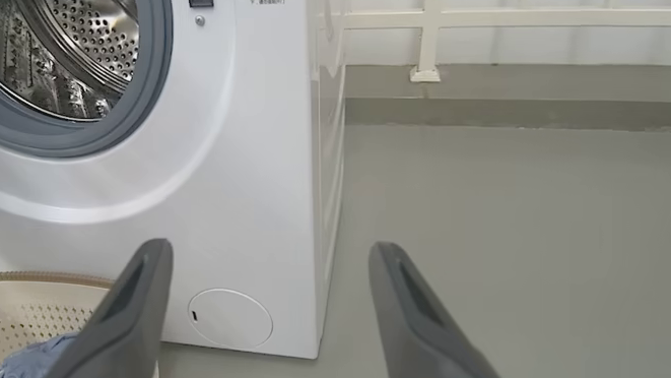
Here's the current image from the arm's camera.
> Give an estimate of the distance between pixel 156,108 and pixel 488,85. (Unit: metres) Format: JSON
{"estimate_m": 0.93}
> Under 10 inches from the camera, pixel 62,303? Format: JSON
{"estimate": false}
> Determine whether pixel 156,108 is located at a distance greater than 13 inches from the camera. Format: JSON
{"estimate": true}
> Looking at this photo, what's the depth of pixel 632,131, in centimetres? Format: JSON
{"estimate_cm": 118}
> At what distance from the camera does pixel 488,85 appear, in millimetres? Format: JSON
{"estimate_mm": 1220}
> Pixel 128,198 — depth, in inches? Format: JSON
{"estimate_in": 21}
